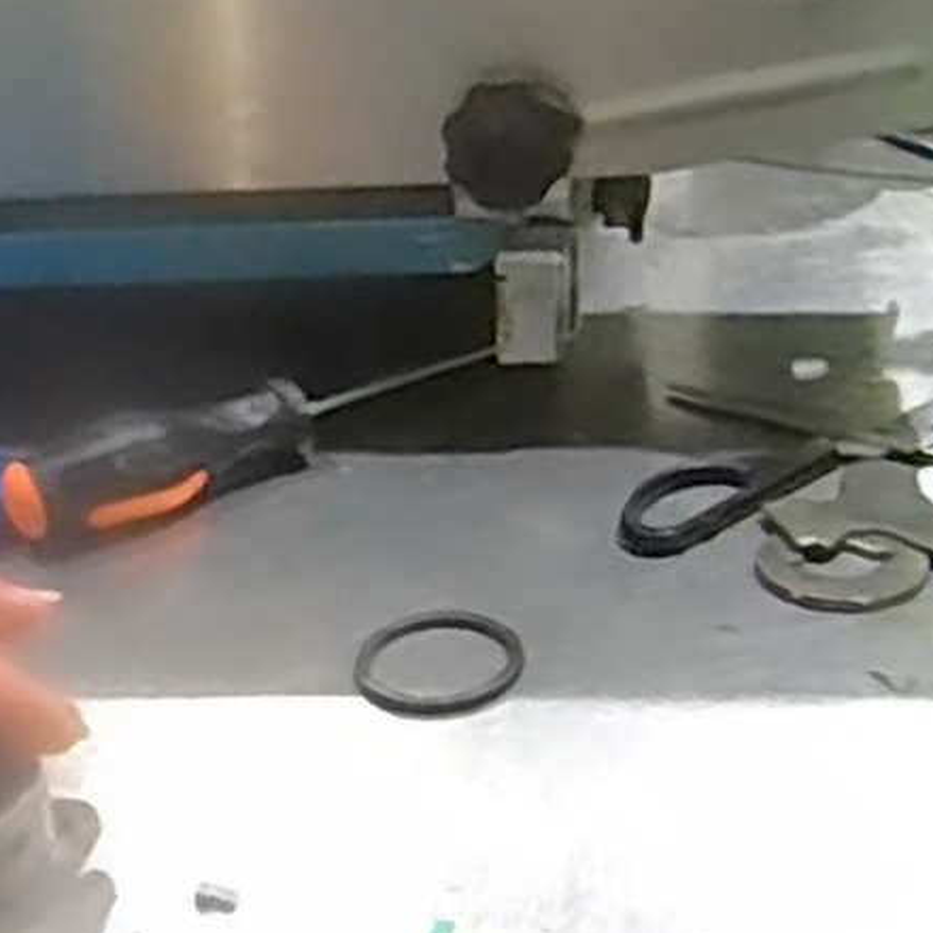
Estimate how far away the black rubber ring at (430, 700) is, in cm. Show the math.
Endpoints: (352, 667), (525, 666)
Real span ≈ 4.3 cm
Apparent span = √((525 - 352)² + (667 - 666)²) = 173 px
Focal length ≈ 1520 px
Depth = focal length · real span / apparent span = 1520 · 4.3 / 173 = 37.8 cm
